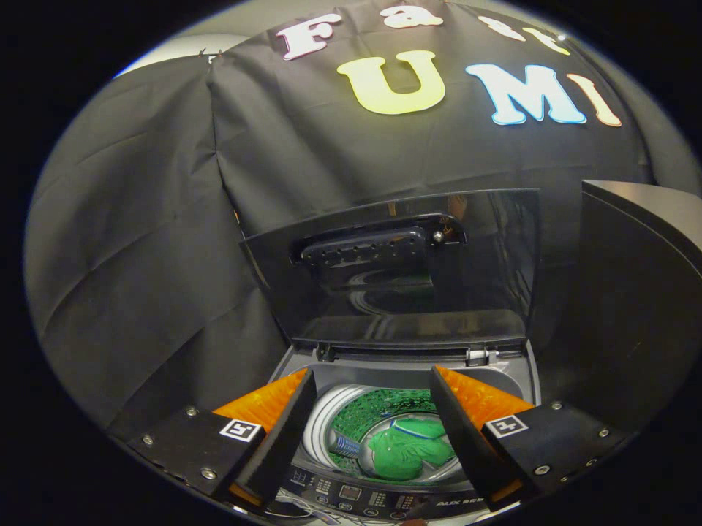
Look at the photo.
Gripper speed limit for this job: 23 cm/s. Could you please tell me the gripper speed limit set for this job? 23 cm/s
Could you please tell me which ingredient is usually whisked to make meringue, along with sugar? Egg whites
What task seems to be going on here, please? The gripper seems to be reaching into an open-topped machine, perhaps to load or unload the green item inside.
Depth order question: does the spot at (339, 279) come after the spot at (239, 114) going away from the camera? no
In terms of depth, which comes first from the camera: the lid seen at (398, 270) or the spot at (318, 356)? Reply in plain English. The nearer one is the lid seen at (398, 270).
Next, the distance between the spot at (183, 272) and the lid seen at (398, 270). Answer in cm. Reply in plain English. Somewhere around 60.3 centimeters.
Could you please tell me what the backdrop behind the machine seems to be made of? Dark fabric or cloth
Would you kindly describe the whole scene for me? A wide-angle view shows two gripper fingers with orange parts and black-and-white markers in front of a top-opening machine. Its dark, glossy cover is raised, and something green lies in the round opening. Behind it hangs a black backdrop decorated with large colourful letters.
